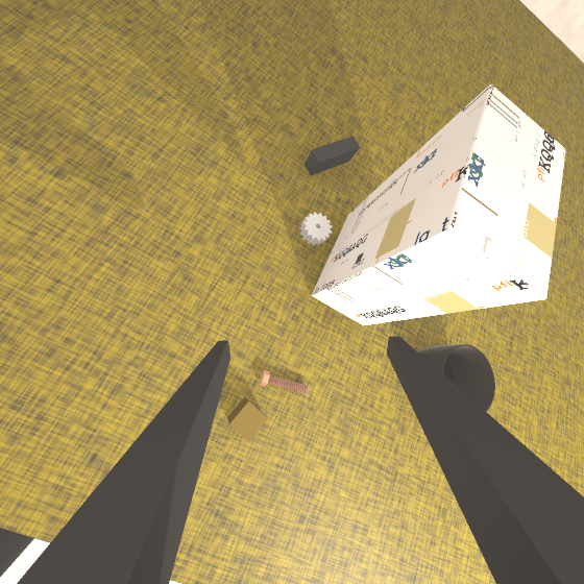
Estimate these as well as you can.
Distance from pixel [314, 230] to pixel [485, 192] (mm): 173
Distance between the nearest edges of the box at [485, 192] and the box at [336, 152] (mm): 63
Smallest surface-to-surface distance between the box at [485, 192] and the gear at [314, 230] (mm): 13
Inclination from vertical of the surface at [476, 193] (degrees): 90
